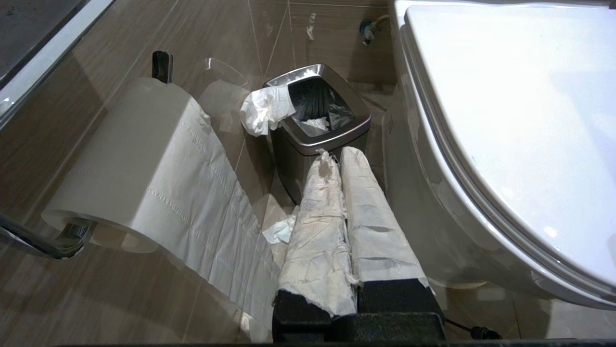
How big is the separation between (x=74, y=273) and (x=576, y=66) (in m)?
0.671

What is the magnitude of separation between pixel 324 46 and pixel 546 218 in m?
0.879

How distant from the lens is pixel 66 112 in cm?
22.9

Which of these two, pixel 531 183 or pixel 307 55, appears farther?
pixel 307 55

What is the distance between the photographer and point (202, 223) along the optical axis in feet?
0.802

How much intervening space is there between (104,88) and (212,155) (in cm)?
11.3

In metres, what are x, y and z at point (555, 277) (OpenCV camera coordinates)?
(0.261, 0.106, 0.329)

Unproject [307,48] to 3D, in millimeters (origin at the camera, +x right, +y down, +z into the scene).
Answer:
(-7, -435, 1056)

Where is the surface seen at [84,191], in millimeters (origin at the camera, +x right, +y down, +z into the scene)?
(-124, 8, 169)

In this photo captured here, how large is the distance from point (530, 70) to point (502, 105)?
0.098 meters

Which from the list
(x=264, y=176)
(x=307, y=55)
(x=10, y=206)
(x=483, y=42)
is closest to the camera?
(x=10, y=206)

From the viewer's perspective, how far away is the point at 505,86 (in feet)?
1.444

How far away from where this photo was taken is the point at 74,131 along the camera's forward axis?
0.781 feet

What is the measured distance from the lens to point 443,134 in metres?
0.416

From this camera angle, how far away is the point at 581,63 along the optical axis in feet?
1.530

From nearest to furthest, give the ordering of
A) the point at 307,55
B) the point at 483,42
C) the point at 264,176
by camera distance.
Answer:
the point at 483,42 < the point at 264,176 < the point at 307,55

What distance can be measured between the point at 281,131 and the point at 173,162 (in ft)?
1.463

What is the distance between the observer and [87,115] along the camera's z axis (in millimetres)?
248

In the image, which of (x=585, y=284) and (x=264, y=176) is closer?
(x=585, y=284)

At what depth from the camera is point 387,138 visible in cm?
91.0

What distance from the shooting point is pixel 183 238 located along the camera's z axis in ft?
0.717

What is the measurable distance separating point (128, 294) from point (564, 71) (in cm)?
64.1

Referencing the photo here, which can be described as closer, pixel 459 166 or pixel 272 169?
pixel 459 166
